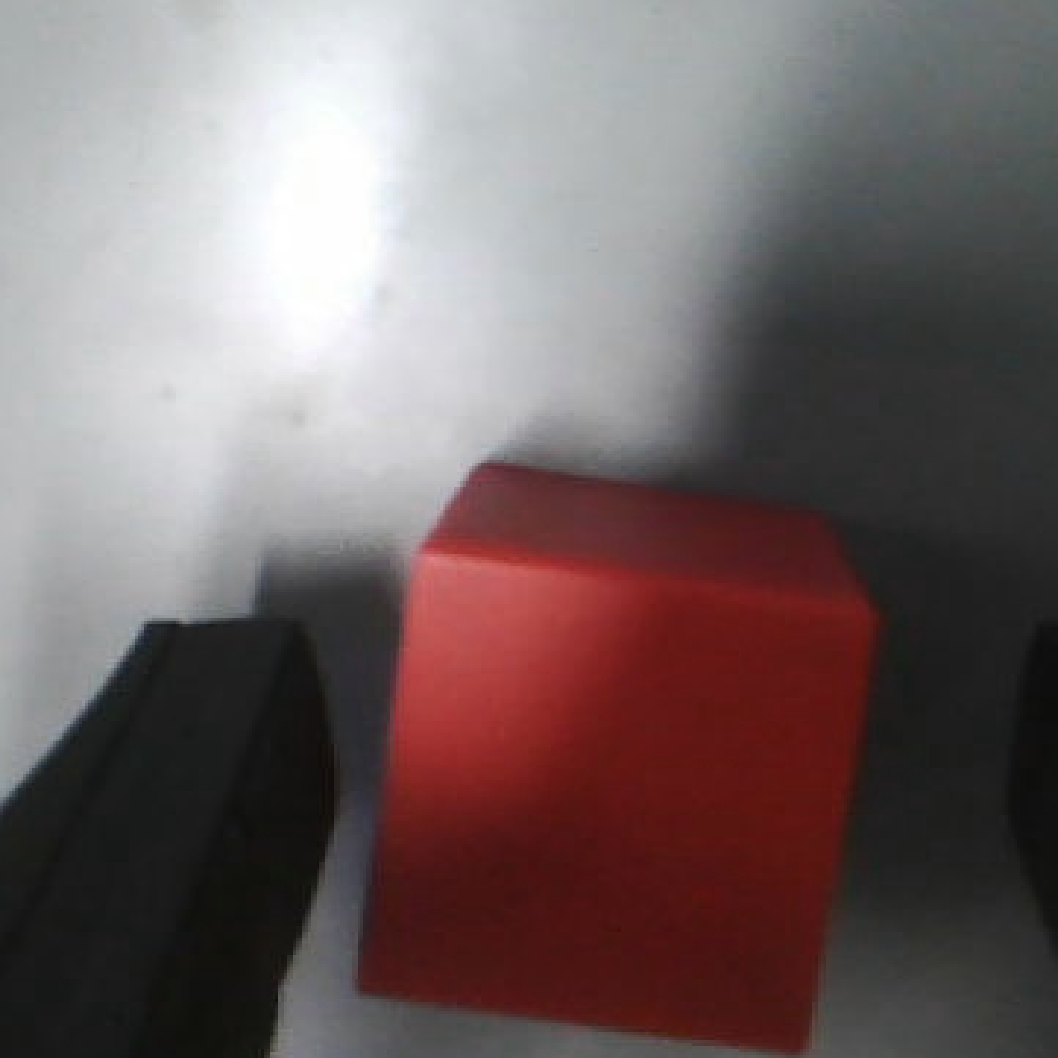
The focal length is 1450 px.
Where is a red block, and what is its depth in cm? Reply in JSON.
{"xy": [634, 669], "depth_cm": 11.2}
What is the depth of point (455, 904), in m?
0.112
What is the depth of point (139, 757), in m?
0.101
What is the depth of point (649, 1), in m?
0.143
